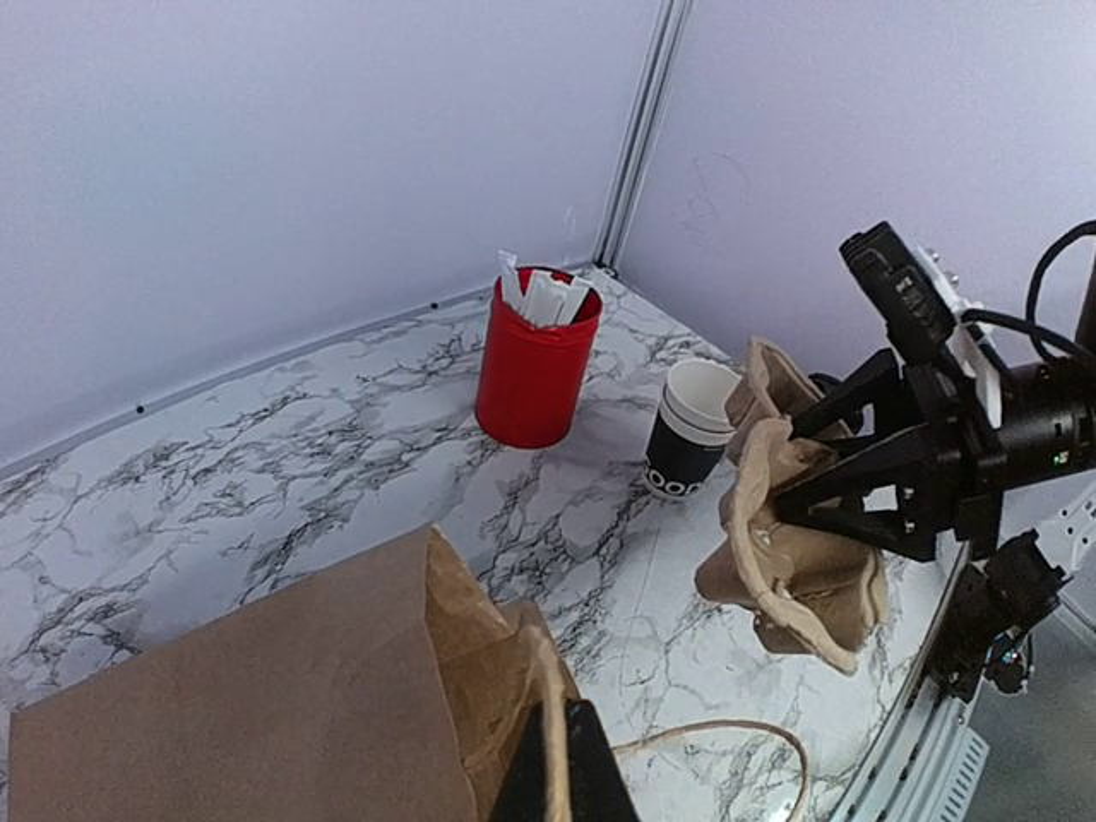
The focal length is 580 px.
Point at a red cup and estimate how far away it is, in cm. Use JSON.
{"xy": [535, 367], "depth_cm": 52.2}
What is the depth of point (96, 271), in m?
0.42
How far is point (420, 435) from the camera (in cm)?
57.6
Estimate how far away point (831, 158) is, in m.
0.65
